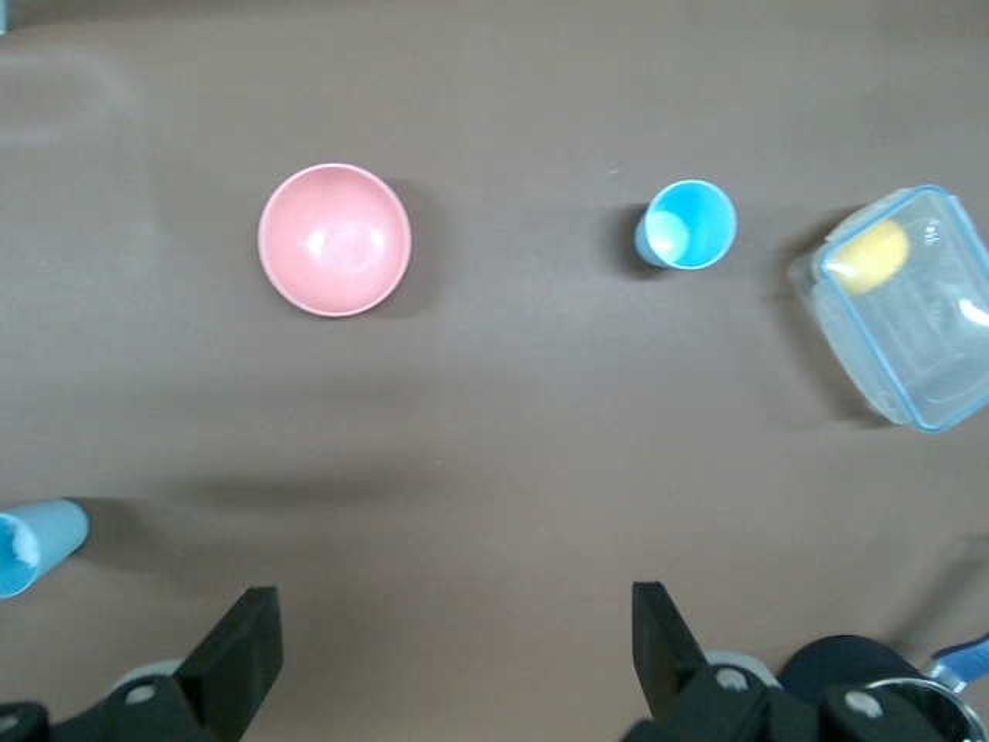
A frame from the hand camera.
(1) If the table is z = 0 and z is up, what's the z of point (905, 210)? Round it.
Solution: 7 cm
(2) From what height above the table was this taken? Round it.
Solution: 60 cm
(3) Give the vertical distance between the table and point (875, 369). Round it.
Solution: 7 cm
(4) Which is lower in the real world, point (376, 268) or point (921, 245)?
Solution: point (376, 268)
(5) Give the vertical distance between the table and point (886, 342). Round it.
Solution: 6 cm
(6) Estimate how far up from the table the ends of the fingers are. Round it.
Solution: 44 cm
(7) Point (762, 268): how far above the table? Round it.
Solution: 0 cm
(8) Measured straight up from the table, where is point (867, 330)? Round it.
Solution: 6 cm
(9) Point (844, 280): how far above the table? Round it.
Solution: 7 cm
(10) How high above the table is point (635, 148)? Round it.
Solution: 0 cm
